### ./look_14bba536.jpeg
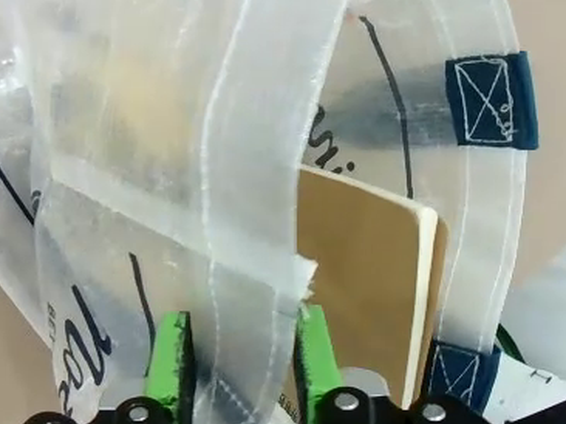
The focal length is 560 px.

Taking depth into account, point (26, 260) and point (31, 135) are 7 centimetres apart.
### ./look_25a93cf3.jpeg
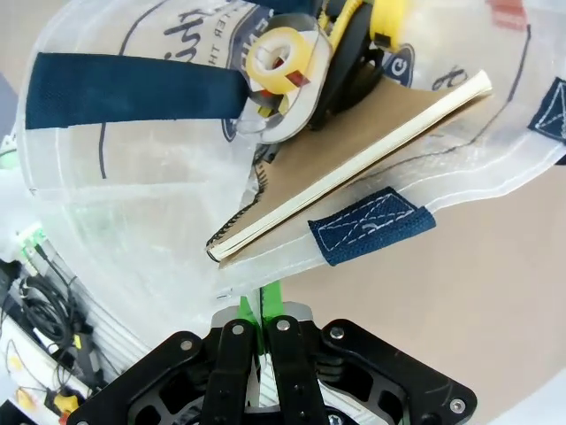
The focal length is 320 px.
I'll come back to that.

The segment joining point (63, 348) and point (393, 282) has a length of 72 centimetres.
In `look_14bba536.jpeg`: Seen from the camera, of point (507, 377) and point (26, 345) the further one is point (507, 377).
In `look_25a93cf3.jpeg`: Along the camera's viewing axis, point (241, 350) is 9 centimetres out.
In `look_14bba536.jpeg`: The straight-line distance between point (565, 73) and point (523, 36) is 13 centimetres.
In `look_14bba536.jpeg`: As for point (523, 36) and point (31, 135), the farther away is point (523, 36).
